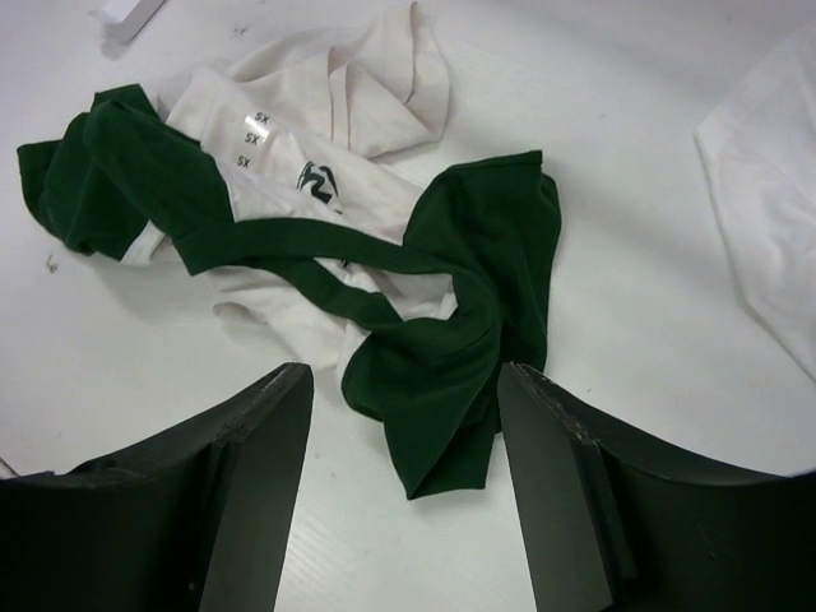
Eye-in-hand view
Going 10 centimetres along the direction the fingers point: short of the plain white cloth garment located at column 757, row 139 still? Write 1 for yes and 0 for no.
1
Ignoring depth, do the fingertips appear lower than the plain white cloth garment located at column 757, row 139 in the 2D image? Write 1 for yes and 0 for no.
1
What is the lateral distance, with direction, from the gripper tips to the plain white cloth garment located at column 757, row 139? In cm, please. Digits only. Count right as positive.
25.7
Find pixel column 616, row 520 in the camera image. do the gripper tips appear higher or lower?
higher
